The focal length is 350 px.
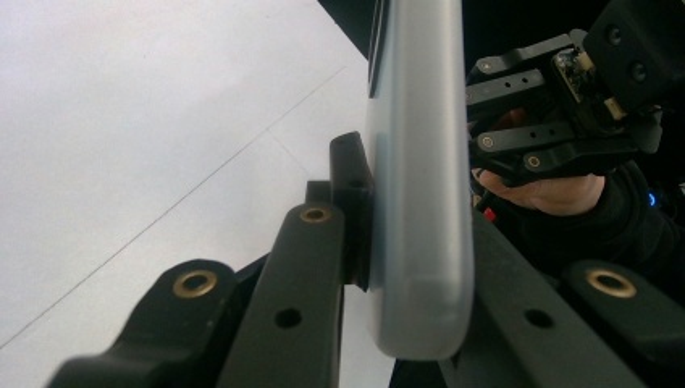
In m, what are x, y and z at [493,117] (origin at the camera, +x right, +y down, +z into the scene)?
(0.078, -0.040, 0.182)

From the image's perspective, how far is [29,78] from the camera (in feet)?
0.619

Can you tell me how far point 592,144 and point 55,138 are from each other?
26.7 cm

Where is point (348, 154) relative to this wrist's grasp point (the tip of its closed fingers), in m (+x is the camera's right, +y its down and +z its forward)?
(-0.003, -0.007, -0.004)

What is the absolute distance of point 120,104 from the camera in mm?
216

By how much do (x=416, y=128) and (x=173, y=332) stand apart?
0.053 meters

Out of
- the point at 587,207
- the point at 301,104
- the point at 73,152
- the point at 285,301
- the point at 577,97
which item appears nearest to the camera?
the point at 285,301

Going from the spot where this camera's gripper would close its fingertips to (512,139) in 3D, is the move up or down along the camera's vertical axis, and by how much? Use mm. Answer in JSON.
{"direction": "up", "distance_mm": 20}

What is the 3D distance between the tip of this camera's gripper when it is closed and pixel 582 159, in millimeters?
115

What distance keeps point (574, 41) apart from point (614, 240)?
6.25 inches

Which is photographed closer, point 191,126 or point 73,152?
point 73,152

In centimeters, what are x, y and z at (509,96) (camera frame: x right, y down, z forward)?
(8.1, -4.8, 16.9)

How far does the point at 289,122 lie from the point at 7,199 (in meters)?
0.202

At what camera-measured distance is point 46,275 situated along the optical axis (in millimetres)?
158

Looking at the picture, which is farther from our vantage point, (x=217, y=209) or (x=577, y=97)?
(x=217, y=209)

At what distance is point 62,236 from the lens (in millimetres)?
168

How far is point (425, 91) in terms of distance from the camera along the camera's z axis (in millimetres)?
68

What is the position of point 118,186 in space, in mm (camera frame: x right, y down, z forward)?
(-126, -4, 195)

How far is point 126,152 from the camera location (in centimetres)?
20.7

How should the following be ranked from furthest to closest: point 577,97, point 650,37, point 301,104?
1. point 301,104
2. point 577,97
3. point 650,37

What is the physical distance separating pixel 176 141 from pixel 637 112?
0.257 meters

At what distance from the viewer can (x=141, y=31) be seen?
0.250 meters

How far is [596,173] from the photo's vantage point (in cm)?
18.0

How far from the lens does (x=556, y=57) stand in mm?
174

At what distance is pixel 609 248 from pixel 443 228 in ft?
0.908

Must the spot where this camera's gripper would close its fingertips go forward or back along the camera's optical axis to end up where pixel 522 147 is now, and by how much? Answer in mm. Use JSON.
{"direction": "forward", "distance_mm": 48}

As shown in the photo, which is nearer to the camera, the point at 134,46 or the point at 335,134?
the point at 134,46
